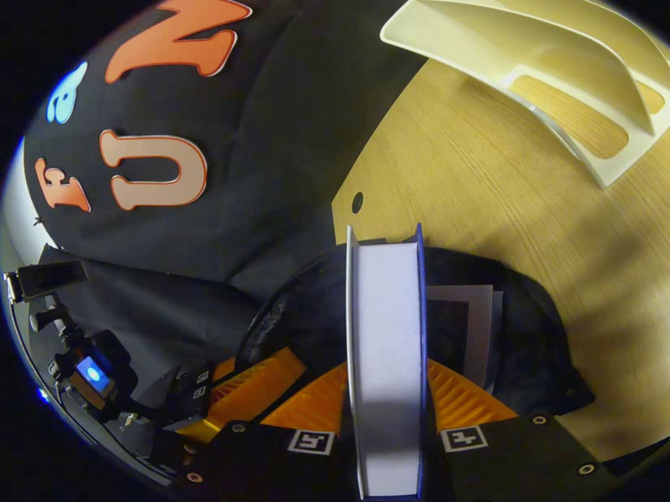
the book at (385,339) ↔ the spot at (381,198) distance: 442 millimeters
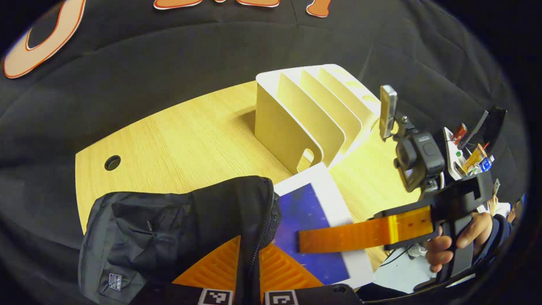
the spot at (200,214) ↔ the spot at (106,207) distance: 197 millimeters
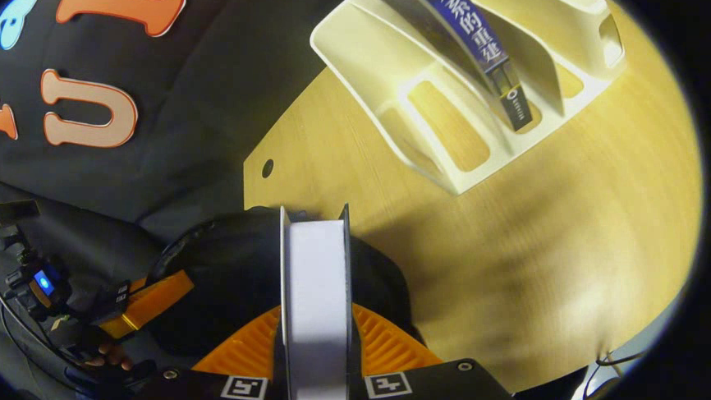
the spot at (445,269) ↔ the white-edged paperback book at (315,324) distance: 230 millimeters
